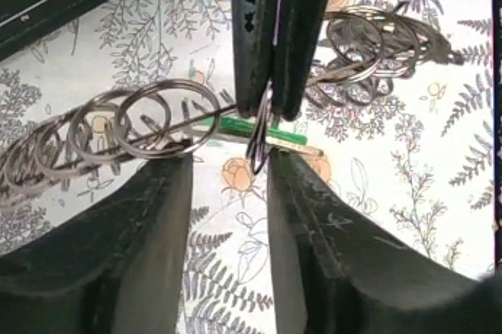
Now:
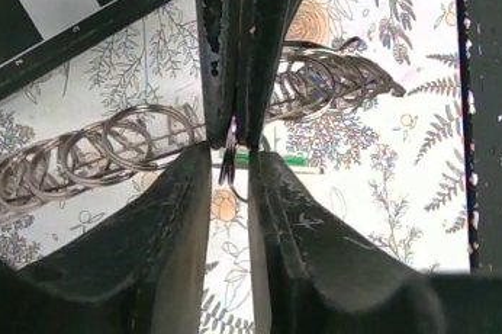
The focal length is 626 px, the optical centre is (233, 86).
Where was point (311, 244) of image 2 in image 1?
on the gripper
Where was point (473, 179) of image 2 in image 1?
out of view
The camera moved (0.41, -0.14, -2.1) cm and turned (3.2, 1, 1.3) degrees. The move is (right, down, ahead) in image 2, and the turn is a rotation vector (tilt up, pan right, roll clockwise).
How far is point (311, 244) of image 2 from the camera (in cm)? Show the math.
In image 1: it moves with the camera, so can't triangulate
Depth by eye ~ 8.7 cm
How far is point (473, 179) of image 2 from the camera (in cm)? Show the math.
In image 1: out of view, so can't triangulate
Depth by eye ~ 39.4 cm
